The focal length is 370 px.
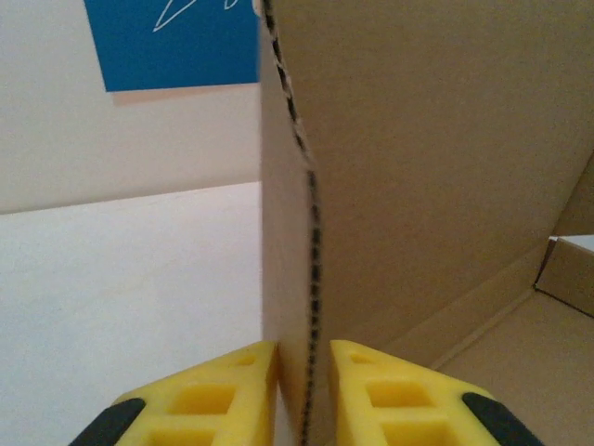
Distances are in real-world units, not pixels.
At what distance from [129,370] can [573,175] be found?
0.33 meters

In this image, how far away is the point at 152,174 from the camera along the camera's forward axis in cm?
46.3

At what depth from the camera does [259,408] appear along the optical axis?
0.06 meters

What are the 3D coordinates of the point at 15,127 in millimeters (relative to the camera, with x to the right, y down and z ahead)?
(-302, -101, 387)

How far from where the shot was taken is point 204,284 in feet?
1.04

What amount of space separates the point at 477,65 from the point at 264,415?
0.12 metres

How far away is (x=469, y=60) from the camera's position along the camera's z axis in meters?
0.12

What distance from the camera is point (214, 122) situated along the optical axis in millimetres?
459

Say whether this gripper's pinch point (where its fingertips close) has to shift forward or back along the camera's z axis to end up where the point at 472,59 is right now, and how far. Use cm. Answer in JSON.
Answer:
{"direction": "forward", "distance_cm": 2.4}

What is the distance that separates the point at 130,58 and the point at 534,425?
0.47 meters

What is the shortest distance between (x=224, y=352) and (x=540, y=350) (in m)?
0.22

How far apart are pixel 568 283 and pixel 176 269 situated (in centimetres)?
32.8

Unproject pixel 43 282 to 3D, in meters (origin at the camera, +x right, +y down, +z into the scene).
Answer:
(-0.223, 0.052, 0.317)

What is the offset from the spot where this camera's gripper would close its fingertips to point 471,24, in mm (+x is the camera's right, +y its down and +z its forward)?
(51, -95, 16)

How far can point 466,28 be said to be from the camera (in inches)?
4.28

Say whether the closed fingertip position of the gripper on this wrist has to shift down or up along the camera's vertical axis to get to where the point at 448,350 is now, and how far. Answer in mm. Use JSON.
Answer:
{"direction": "down", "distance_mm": 51}

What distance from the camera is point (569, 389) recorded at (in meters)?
0.23

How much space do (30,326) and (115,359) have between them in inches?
3.23

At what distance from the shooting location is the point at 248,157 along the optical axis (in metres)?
0.50

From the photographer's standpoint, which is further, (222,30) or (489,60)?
(222,30)

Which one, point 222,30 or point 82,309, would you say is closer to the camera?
point 82,309

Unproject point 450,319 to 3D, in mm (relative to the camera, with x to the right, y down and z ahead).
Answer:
(92, 58, 219)

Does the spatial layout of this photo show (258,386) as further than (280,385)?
No

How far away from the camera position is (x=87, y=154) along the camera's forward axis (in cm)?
42.5

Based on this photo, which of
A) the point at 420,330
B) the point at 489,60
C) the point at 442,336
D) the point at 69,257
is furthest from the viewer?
the point at 69,257

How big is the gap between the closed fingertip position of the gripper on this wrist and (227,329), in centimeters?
19.3

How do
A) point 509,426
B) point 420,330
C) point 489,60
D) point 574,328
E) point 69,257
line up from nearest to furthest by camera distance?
point 509,426 < point 489,60 < point 420,330 < point 574,328 < point 69,257
